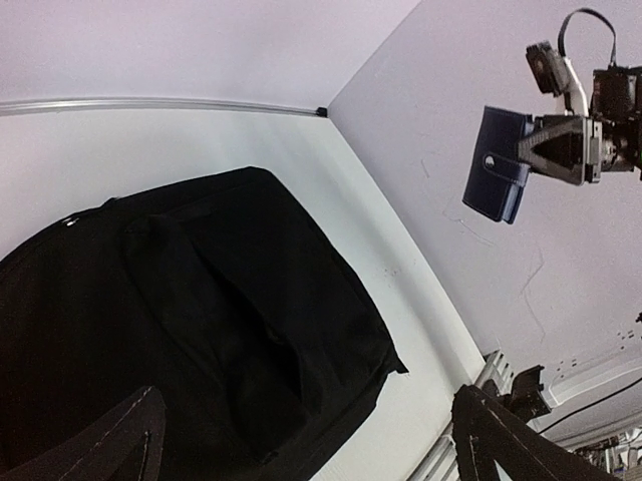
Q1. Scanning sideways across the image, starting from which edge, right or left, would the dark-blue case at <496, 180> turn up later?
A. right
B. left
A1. B

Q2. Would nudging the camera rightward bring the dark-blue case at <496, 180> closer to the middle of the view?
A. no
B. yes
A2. B

